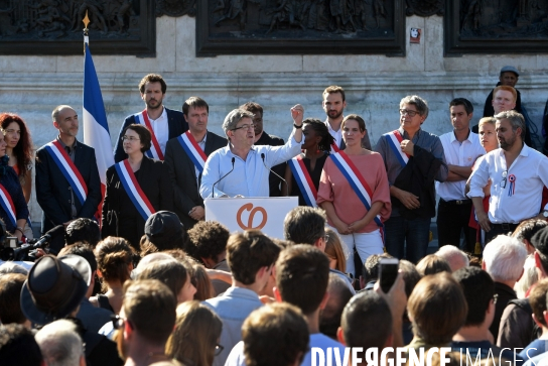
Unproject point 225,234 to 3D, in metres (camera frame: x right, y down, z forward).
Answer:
(-0.31, 0.32, 10.92)

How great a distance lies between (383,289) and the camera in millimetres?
7782

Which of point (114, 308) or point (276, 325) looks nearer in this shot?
point (276, 325)

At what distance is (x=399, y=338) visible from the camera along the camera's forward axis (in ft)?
25.5

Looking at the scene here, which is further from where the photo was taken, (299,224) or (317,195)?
(317,195)

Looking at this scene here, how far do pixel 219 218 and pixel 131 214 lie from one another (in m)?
2.29

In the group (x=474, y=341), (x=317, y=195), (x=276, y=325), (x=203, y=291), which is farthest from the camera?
(x=317, y=195)

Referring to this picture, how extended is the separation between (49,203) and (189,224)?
1338 mm

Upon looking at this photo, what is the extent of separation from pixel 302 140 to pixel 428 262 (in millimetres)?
5732

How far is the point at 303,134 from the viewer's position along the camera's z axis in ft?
51.1

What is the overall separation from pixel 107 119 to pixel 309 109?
94.0 inches

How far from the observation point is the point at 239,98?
67.7 ft

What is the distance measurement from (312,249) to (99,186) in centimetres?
925

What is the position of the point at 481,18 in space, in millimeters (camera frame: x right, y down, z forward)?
(2521, -2000, 21089)

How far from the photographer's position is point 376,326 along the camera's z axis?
682cm

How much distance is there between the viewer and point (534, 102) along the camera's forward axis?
816 inches

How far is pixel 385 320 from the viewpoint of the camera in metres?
6.86

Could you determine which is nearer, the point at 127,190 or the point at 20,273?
the point at 20,273

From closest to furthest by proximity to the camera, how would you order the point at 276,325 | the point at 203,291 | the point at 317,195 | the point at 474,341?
the point at 276,325
the point at 474,341
the point at 203,291
the point at 317,195

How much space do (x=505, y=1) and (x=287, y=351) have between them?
1566 cm

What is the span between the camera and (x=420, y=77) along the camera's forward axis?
2074 cm

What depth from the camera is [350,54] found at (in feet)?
68.3

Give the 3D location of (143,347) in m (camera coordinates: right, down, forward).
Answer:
(-0.51, 0.65, 6.82)
